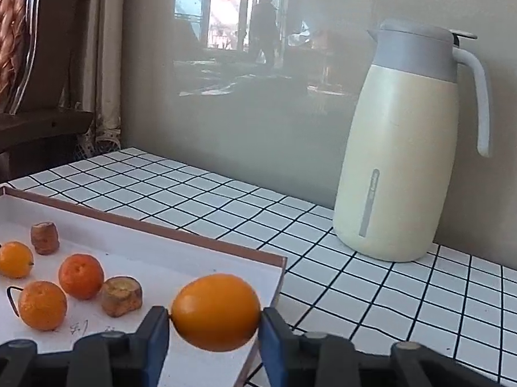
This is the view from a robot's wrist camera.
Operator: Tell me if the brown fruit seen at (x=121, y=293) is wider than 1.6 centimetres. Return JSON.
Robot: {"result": true}
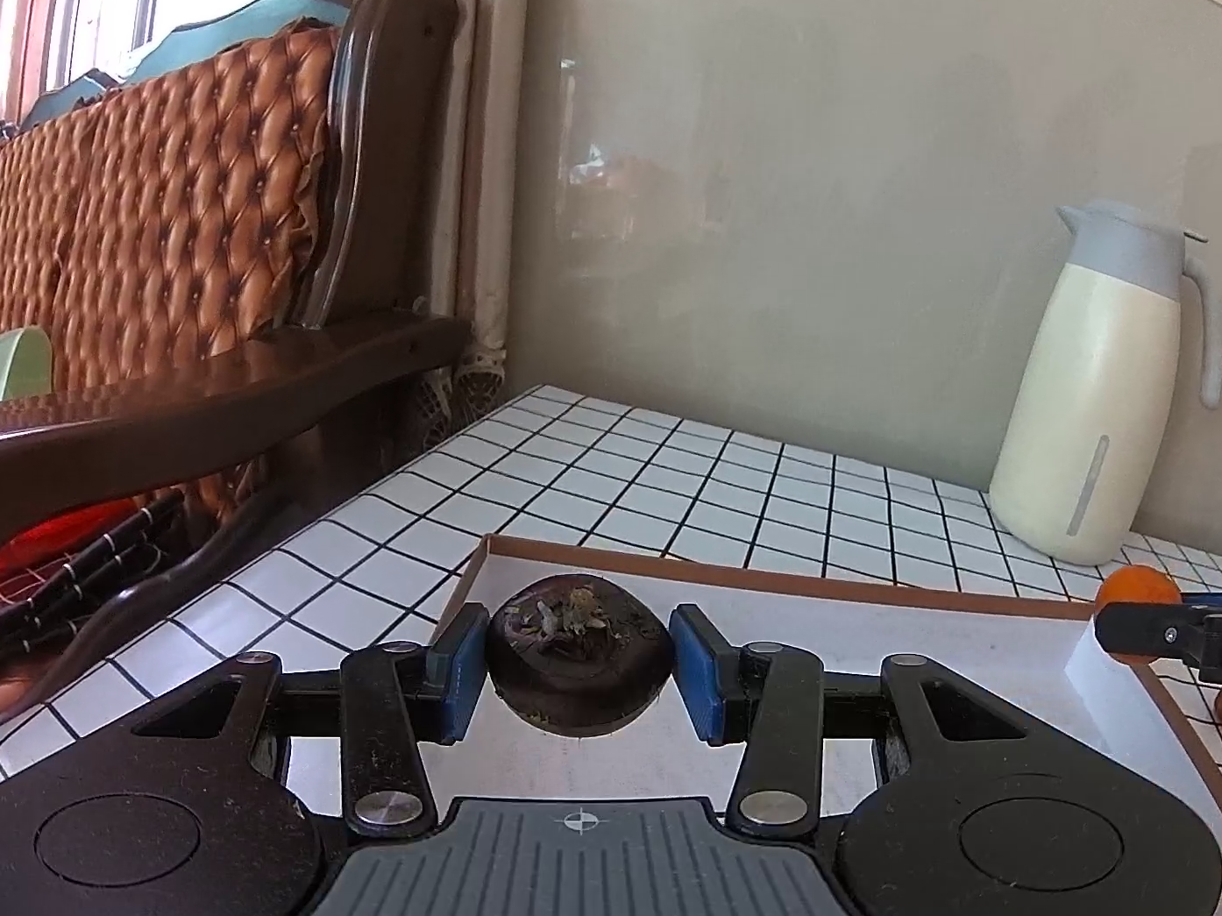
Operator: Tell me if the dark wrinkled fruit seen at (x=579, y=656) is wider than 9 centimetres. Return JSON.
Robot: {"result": false}
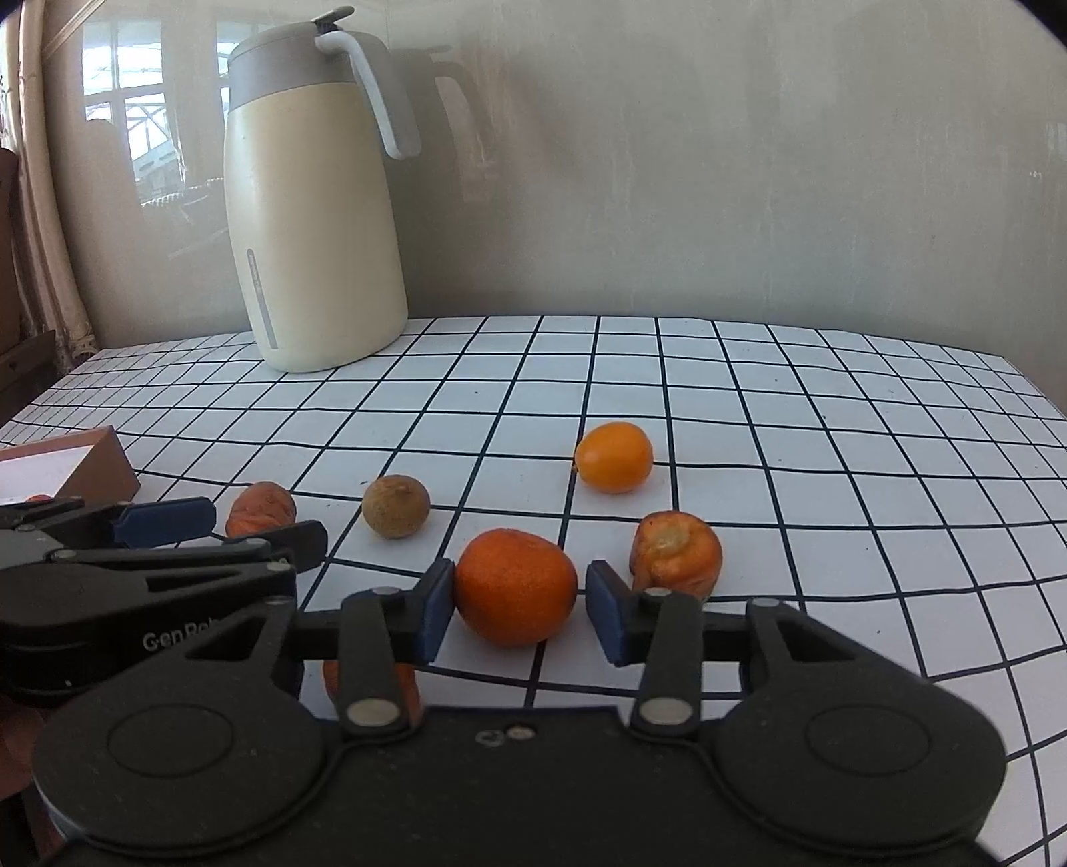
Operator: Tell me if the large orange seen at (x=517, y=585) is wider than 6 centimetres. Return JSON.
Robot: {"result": false}
